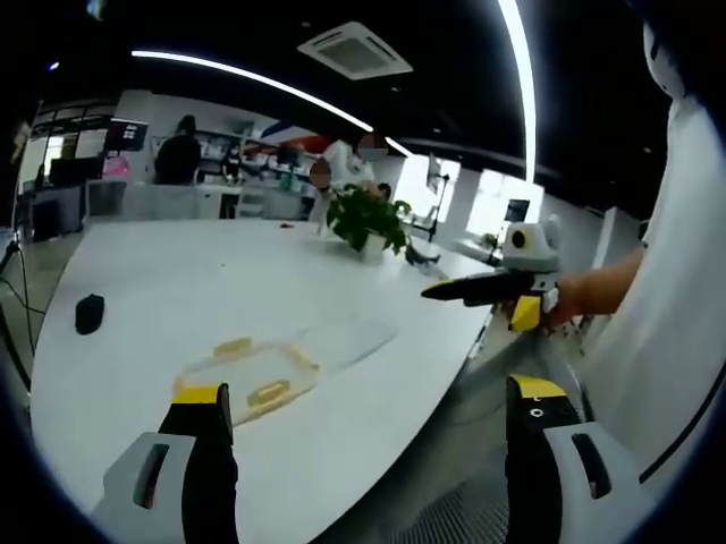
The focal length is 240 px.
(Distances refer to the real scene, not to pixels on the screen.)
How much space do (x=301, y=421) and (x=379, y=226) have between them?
789mm

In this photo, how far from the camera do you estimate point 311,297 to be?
55.0cm

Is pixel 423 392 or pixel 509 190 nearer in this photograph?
pixel 423 392

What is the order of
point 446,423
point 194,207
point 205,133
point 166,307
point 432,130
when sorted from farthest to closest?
point 432,130
point 205,133
point 194,207
point 166,307
point 446,423

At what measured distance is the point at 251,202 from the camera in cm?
274.4

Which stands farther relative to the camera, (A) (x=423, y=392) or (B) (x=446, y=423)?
(A) (x=423, y=392)

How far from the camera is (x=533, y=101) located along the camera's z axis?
1682 mm

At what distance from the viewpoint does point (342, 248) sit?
3.540ft

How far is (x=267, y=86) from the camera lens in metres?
3.112

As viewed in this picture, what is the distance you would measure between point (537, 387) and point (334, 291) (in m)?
0.562

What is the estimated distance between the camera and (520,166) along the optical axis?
395.6cm

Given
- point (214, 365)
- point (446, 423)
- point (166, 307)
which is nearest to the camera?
point (214, 365)

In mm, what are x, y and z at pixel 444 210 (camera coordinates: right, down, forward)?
(1721, -1440, 5181)

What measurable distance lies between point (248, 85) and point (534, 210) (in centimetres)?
628.3

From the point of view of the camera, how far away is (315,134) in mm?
4884

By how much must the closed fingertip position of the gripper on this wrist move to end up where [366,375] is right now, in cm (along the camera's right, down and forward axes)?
(0.0, 10.9, 22.7)

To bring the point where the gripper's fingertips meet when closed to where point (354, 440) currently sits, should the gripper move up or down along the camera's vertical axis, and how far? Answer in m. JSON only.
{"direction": "down", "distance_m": 0.144}

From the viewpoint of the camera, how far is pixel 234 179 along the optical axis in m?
3.862

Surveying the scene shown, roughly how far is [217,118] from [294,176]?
7.099 feet

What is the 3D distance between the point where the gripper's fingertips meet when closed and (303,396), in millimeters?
206

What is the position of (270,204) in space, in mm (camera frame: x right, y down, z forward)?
(-1285, -902, 2884)

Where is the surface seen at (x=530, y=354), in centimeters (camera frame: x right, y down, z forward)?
(22.7, 11.3, 26.8)

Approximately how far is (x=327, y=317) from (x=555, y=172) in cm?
527.4

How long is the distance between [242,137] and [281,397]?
526.1 centimetres

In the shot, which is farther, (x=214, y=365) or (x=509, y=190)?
(x=509, y=190)

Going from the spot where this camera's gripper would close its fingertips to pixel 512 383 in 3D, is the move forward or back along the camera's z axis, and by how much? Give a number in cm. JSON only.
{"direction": "back", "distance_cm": 3.5}

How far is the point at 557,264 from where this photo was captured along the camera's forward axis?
9.82 inches
